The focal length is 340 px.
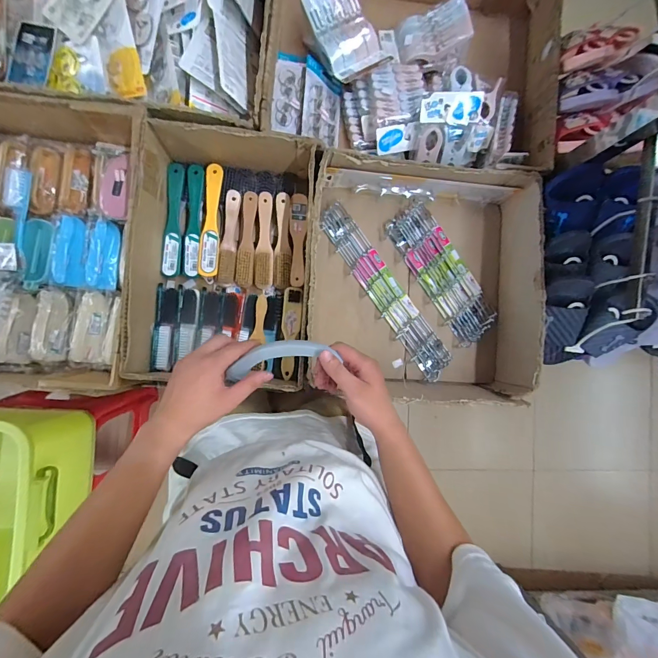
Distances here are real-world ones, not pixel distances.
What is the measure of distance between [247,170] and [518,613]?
788mm

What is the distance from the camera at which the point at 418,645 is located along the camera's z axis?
8.78 inches

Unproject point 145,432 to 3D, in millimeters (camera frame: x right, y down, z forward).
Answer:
(-211, 120, 395)

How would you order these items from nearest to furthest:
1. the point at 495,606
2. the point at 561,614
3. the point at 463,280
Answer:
1. the point at 495,606
2. the point at 463,280
3. the point at 561,614

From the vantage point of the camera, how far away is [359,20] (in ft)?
2.318

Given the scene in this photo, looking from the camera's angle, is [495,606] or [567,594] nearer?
[495,606]

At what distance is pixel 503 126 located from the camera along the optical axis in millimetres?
709

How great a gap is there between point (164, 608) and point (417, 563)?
0.954 feet

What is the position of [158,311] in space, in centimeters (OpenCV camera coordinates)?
(-33.5, -3.5, 67.0)

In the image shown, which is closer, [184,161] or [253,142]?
[253,142]

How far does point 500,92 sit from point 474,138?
10.5 centimetres

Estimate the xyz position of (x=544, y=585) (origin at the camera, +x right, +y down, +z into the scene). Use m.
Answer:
(0.953, 1.131, 1.511)

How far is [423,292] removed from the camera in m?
0.757

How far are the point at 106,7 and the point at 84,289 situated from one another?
52.7 centimetres

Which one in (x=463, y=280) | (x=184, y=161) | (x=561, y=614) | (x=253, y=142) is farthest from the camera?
(x=561, y=614)

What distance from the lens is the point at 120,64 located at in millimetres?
668

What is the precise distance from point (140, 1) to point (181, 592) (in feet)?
3.068

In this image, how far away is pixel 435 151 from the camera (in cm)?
71.2

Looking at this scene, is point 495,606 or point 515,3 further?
point 515,3

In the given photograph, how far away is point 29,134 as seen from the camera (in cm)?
67.6

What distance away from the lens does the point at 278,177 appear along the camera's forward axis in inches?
28.44

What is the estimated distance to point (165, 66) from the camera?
671 mm

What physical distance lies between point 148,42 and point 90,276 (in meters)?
0.464
